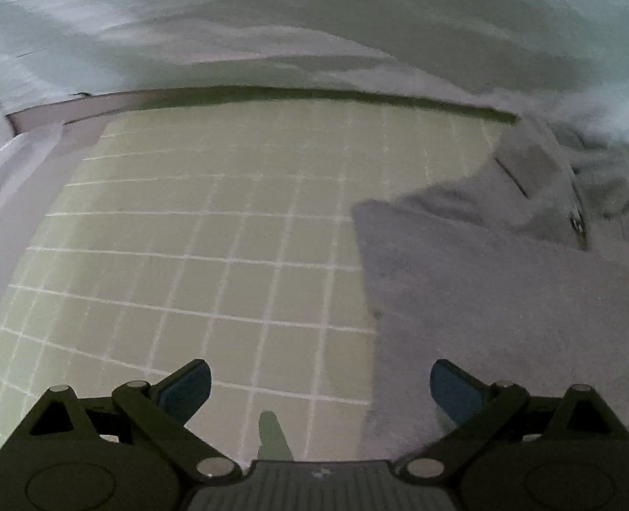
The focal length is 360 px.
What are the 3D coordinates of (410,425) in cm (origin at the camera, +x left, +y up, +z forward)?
(-5.3, -9.4, 17.6)

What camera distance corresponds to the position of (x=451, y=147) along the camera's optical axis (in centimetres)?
33.1

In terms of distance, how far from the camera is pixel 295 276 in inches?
9.90

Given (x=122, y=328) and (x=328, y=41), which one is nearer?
(x=122, y=328)

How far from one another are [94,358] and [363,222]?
22.6 cm

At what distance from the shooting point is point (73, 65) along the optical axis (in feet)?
1.145

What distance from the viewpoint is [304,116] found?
37.3 cm

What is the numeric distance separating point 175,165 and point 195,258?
128mm

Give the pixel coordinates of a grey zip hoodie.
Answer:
[512,315]

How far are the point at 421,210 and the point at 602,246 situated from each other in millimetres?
167

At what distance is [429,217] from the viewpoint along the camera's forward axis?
259 millimetres

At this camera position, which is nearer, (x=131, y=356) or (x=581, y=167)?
(x=131, y=356)

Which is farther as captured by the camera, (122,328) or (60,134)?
(60,134)

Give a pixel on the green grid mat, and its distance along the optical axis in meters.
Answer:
[226,243], 0.273 meters

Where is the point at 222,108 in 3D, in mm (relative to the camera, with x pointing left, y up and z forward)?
(112, 177, 396)

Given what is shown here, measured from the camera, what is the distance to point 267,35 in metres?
0.331

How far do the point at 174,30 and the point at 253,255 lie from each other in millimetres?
286

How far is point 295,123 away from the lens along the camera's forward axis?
0.366 metres

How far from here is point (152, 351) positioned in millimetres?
221
